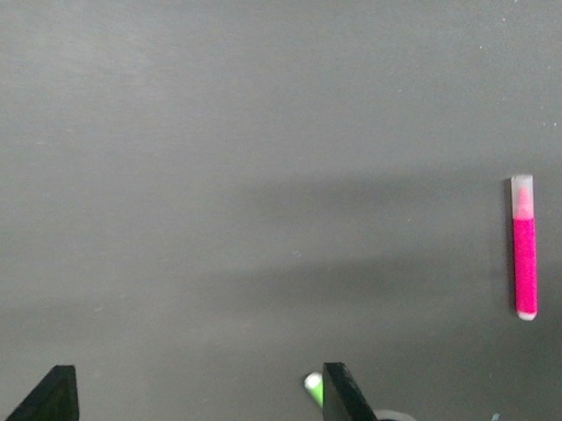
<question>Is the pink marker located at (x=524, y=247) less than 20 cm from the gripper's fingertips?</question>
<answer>no</answer>
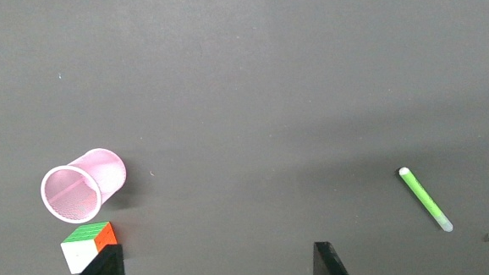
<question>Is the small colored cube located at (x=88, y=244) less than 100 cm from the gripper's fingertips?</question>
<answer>yes</answer>
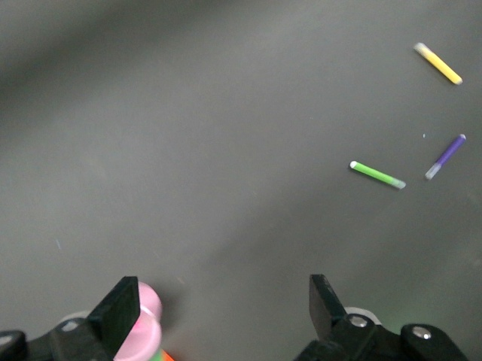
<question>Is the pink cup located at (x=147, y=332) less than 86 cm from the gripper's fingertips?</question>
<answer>yes</answer>
